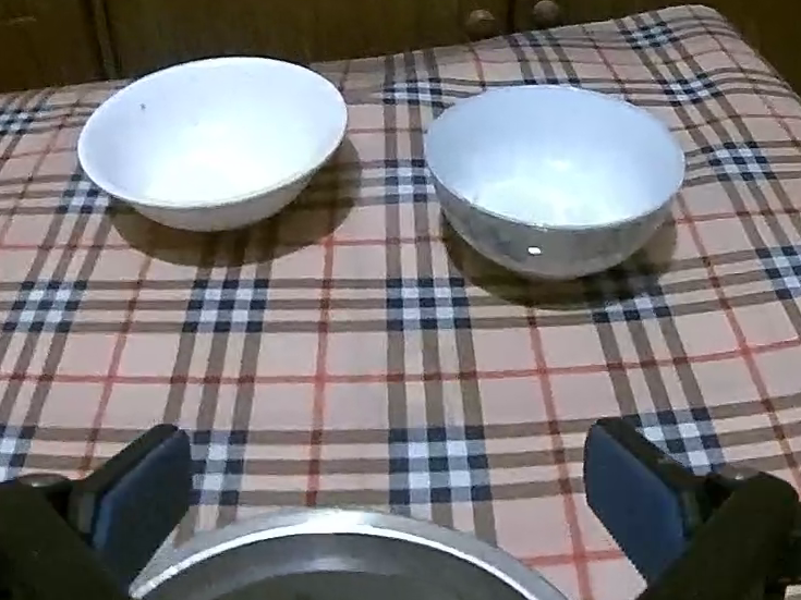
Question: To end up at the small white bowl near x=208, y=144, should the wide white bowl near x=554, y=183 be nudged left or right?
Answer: Left

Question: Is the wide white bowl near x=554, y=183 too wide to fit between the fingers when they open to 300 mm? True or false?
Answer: False

